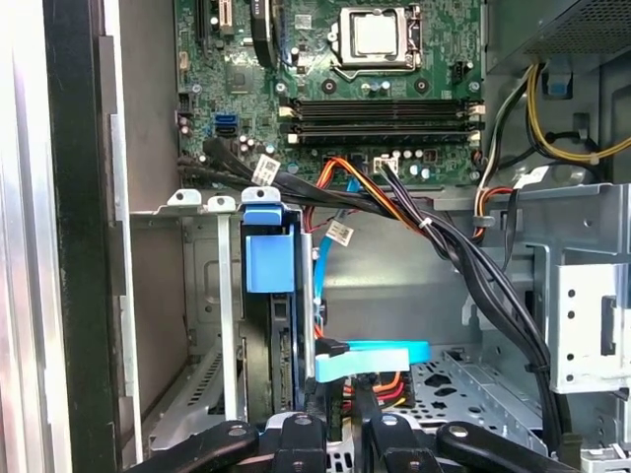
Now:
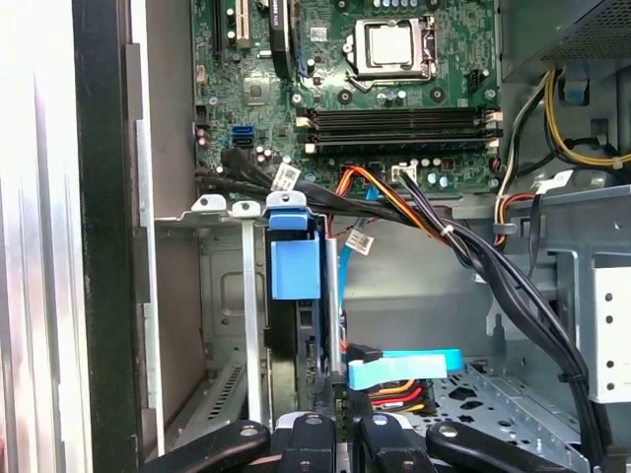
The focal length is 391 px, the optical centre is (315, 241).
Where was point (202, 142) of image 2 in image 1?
[185, 130]
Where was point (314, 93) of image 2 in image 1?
[298, 82]
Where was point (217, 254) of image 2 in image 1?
[200, 242]
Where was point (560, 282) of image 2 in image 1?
[536, 273]
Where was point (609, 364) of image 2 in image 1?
[570, 356]
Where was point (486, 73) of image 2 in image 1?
[470, 65]
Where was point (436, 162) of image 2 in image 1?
[418, 154]
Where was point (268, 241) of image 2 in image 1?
[243, 236]
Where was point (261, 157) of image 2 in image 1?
[244, 146]
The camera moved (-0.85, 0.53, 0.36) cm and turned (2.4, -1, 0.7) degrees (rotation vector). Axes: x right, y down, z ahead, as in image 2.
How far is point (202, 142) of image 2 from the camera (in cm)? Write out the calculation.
In image 1: (185, 130)
Lens distortion: small
Without the rotation = (185, 130) rotated by (-2.4, 1, -0.7) degrees = (193, 150)
Shift in x = 193 − 202 = -9 px, too small to triangulate
Estimated depth ≈ 30.5 cm
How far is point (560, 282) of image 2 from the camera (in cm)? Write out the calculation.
In image 1: (536, 273)
Lens distortion: small
Without the rotation = (536, 273) rotated by (-2.4, 1, -0.7) degrees = (547, 287)
Shift in x = 547 − 560 = -13 px
Pixels from centre = 547 − 315 = 232 px
Depth = (focal length × move right − pixels from centre × move ahead) / shift = (391 × (-0.85) − 232 × 0.36) / (-13) = (-332.35 − 83.52) / (-13) = -415.87 / (-13) = 32.0 cm
